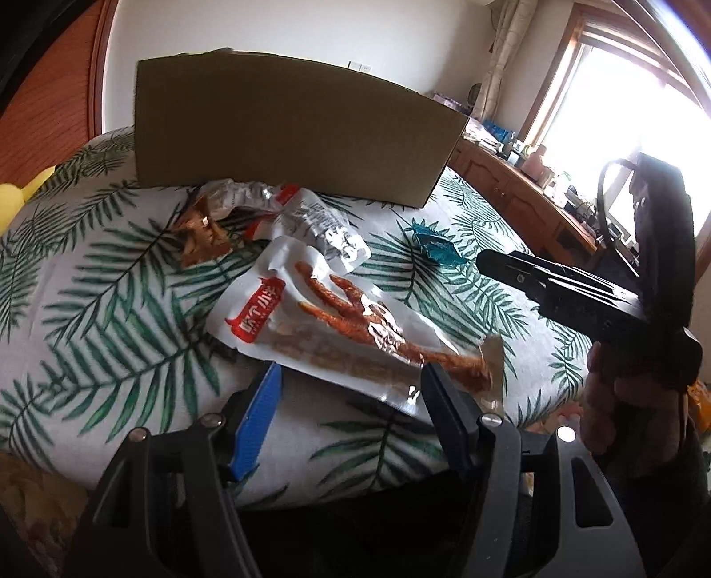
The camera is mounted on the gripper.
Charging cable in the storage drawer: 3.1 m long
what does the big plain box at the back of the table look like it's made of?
Brown cardboard
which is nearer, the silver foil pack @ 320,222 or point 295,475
Should be point 295,475.
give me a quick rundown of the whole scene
A table with a leaf-print cloth holds several small snack packets, with a large plain box behind them. Gripper jaws show along the bottom edge, and a hand holds another black gripper device on the right. A bright window and a cluttered wooden counter are in the background.
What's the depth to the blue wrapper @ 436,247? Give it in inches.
It's about 8.4 inches away.
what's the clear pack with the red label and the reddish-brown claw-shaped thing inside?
A vacuum-packed chicken foot snack
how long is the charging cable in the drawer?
The charging cable is 3.1 m long.
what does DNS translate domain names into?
IP addresses
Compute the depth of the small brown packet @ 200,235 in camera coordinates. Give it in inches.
I'd say 5.5 inches.
